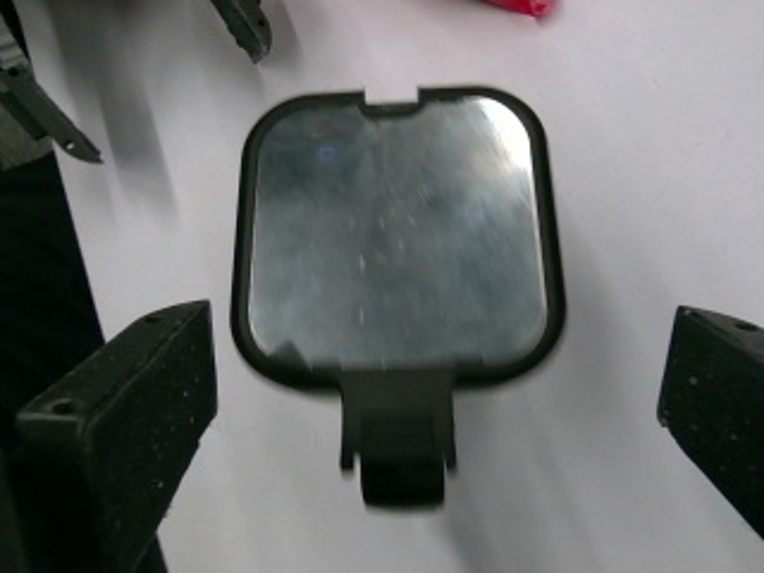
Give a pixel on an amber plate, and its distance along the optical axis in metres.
Not in view
